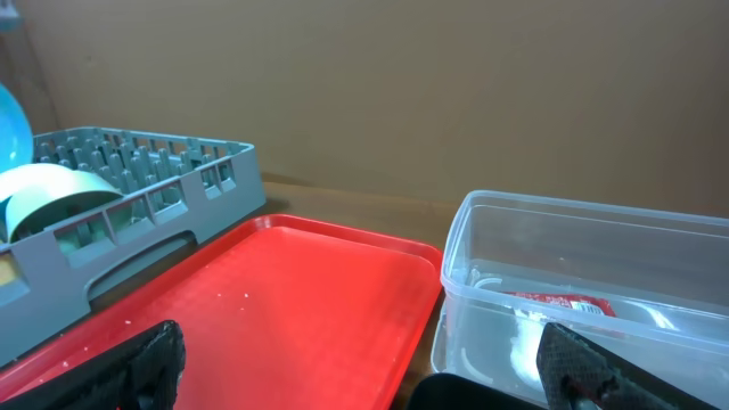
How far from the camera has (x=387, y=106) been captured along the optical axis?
590 mm

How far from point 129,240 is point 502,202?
42.2 centimetres

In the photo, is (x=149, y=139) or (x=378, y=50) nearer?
(x=378, y=50)

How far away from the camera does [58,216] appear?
378 mm

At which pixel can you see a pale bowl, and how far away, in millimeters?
(51,187), 374 millimeters

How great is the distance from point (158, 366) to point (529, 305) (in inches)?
8.64

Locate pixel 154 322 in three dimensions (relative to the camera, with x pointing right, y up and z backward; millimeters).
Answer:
(-210, -121, -373)

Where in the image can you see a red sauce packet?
[565, 304]

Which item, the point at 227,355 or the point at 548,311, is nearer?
the point at 548,311

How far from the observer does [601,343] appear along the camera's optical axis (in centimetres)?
22.7

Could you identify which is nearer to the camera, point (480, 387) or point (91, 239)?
point (480, 387)

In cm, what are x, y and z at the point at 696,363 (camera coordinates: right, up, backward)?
(19.1, -9.1, -20.9)

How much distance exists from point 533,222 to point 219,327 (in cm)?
33.9

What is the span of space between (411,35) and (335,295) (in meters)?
0.38

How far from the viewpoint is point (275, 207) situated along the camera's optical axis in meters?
0.62

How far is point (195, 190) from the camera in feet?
1.65

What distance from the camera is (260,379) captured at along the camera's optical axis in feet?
1.01

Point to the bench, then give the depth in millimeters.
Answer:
(354,199), 642 millimeters

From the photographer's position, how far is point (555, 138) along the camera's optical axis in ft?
1.70

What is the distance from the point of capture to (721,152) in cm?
45.6
